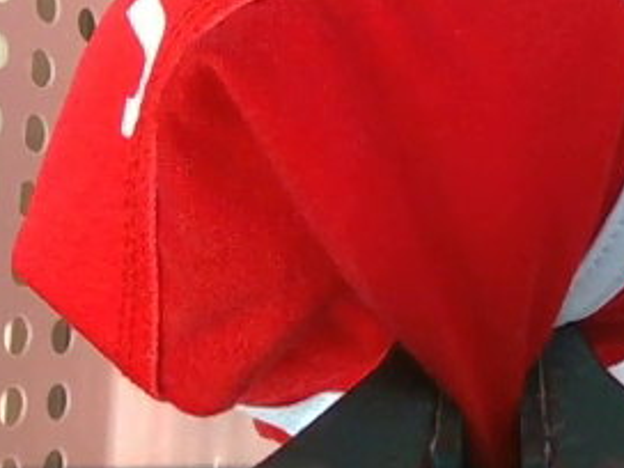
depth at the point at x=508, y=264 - 10 cm
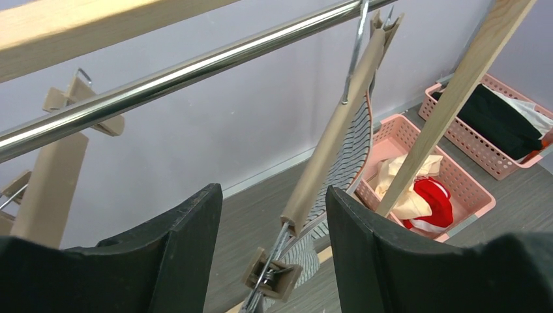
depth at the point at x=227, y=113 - 54 cm
